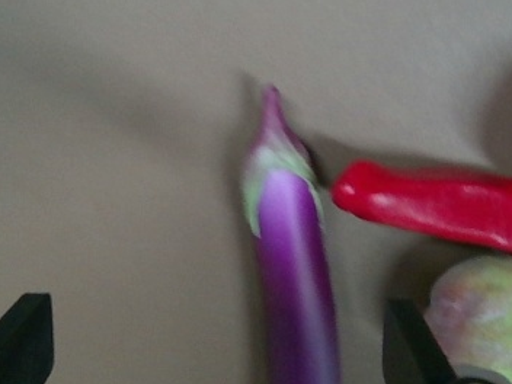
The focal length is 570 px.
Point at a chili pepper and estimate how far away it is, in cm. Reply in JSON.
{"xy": [509, 216], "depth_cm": 26.9}
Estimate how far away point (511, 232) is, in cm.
27.0
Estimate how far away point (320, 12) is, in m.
0.29
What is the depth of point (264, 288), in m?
0.28
